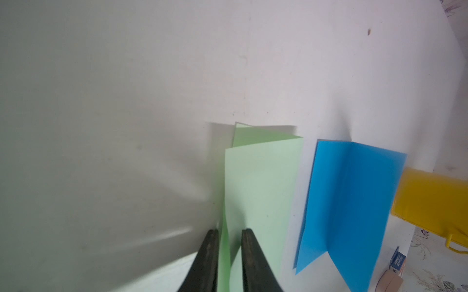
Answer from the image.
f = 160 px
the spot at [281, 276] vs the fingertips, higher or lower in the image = lower
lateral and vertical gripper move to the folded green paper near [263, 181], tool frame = right 21 mm; up 20 mm
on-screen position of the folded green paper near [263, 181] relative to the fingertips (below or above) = above
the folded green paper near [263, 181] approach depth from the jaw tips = 21 mm
